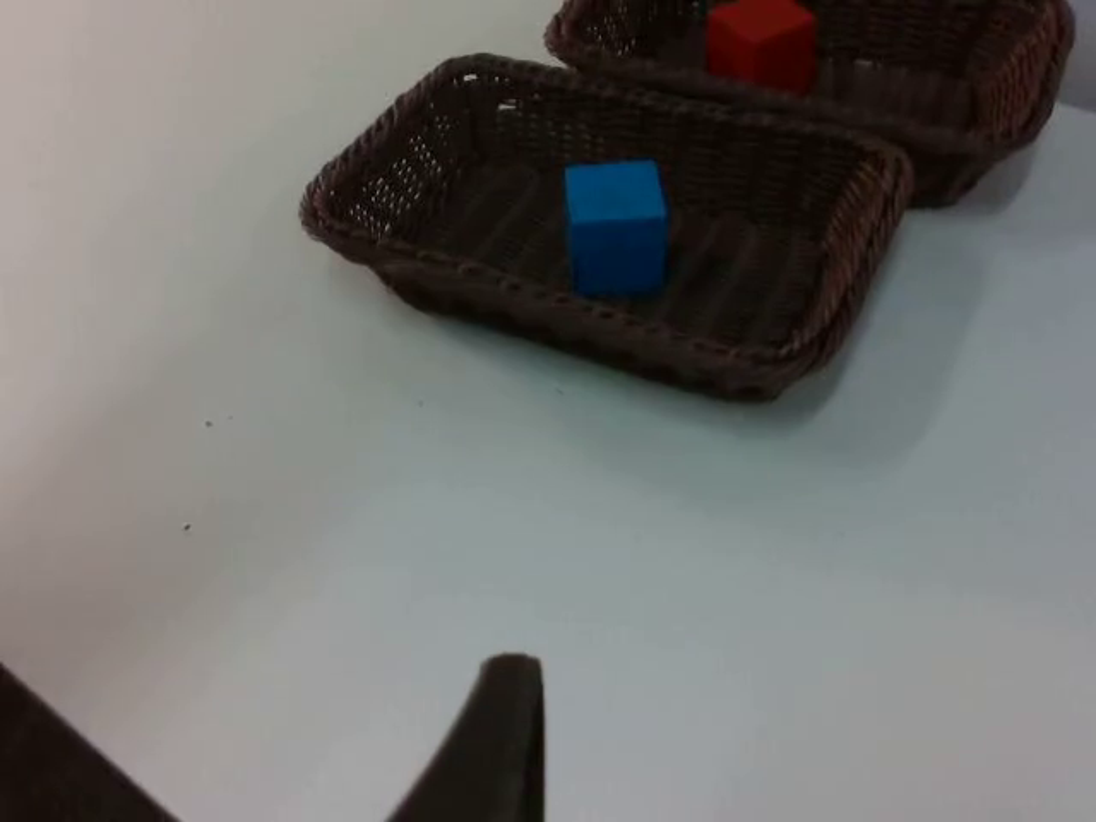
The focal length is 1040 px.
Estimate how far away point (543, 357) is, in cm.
55.6
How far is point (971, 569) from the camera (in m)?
0.454
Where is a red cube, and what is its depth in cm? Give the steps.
Location: (759, 43)
Opposite edges: (706, 47), (814, 47)
Apparent span = 814 - 706 = 108 px
Physical span ≈ 6.6 cm
Distance from the camera = focal length * physical span / apparent span = 1040 * 6.6 / 108 = 63.6 cm
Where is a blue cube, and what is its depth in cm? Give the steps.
Location: (619, 223)
Opposite edges: (614, 164), (621, 295)
Apparent span = sqrt((621 - 614)^2 + (295 - 164)^2) = 131 px
Physical span ≈ 6.9 cm
Distance from the camera = focal length * physical span / apparent span = 1040 * 6.9 / 131 = 54.8 cm
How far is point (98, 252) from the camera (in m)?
0.636
